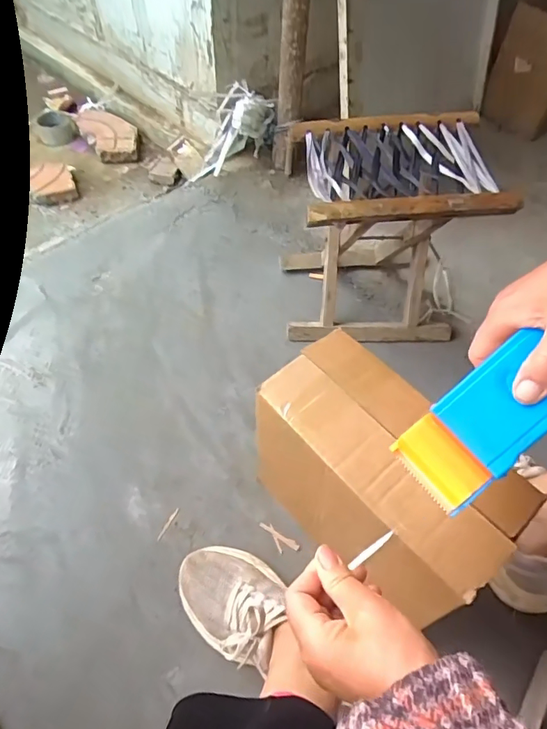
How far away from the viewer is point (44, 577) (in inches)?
23.00

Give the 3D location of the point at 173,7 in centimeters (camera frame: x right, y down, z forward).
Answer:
(-19.3, -69.1, 91.9)

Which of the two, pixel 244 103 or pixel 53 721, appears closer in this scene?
pixel 53 721

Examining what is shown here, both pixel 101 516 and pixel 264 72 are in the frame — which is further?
pixel 264 72

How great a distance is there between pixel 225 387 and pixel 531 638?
1.680 ft

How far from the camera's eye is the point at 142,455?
67.8 cm

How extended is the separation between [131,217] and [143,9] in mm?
435

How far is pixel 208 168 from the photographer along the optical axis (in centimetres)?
105.9

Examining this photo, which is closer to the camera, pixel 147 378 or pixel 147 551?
pixel 147 551

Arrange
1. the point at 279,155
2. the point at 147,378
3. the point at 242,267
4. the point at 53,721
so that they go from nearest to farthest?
the point at 53,721 < the point at 147,378 < the point at 242,267 < the point at 279,155

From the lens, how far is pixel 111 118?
117.9cm

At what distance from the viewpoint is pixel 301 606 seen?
1.002ft

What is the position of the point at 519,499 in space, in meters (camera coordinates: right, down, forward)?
(0.217, 0.119, 0.419)

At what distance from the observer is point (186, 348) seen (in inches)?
30.91

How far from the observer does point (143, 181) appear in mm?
1103

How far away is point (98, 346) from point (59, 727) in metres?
0.510

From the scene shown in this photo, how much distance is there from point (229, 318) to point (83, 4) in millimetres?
926

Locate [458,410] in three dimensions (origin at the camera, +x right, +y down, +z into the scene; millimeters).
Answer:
(125, 31, 319)

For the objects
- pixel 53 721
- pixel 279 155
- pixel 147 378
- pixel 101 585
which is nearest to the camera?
pixel 53 721

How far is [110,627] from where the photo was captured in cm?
55.6

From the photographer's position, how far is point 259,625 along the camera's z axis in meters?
0.463

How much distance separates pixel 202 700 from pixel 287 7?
38.82 inches

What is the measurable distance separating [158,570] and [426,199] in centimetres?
57.5
